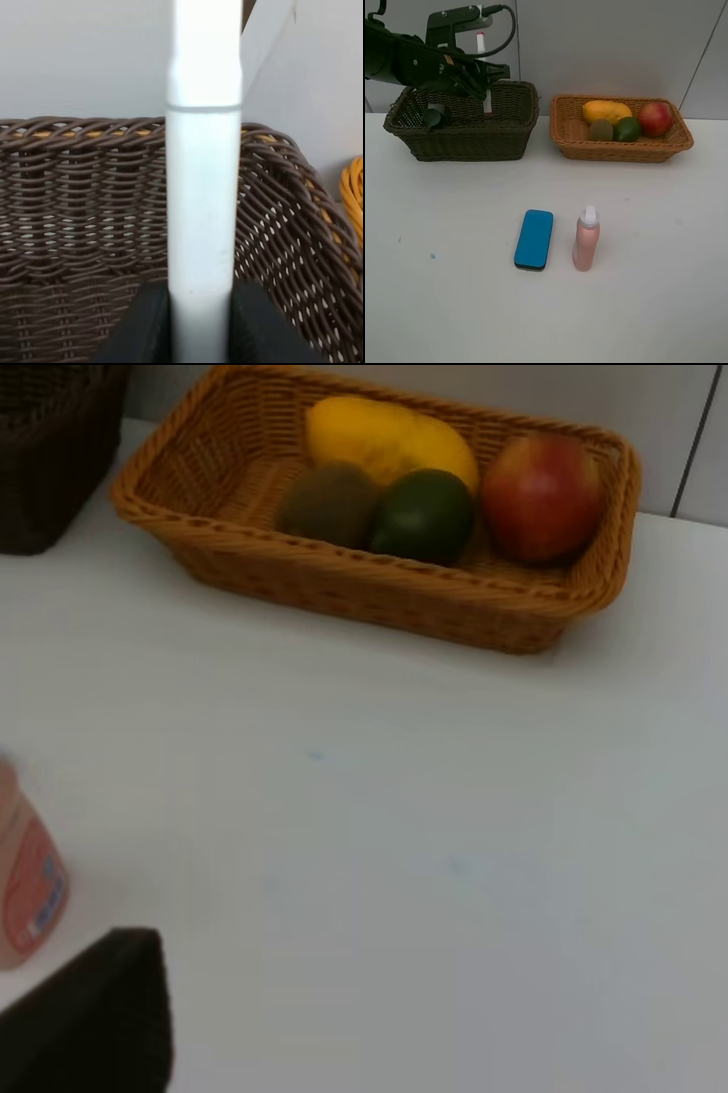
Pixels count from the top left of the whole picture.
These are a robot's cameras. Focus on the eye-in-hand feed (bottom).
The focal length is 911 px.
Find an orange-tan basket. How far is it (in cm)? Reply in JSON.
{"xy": [428, 609], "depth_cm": 53.5}
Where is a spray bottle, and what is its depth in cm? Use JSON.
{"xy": [9, 873], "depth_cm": 36.0}
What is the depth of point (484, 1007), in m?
0.403
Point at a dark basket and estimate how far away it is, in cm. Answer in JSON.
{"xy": [32, 443], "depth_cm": 51.4}
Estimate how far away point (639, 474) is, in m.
0.596
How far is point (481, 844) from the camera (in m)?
0.463
